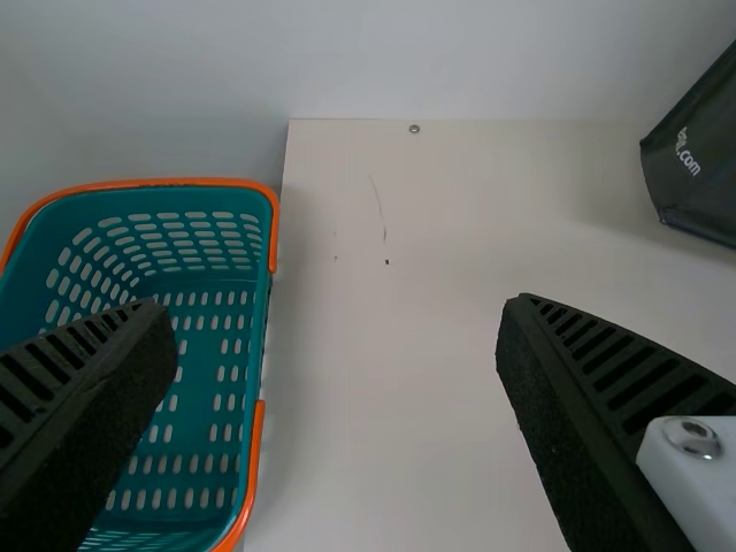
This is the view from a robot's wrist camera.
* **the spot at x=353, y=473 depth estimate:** 40 cm.
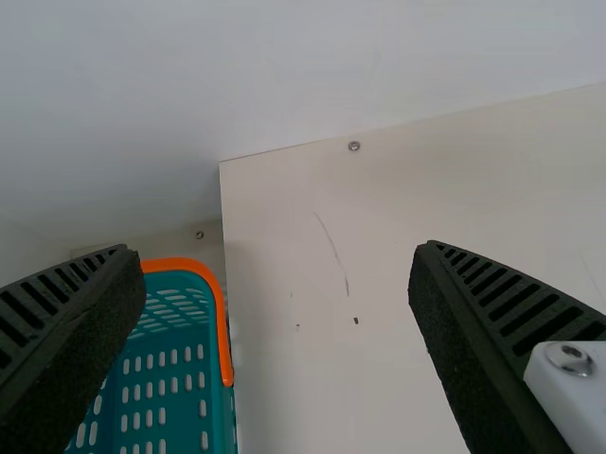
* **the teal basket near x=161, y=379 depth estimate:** 51 cm.
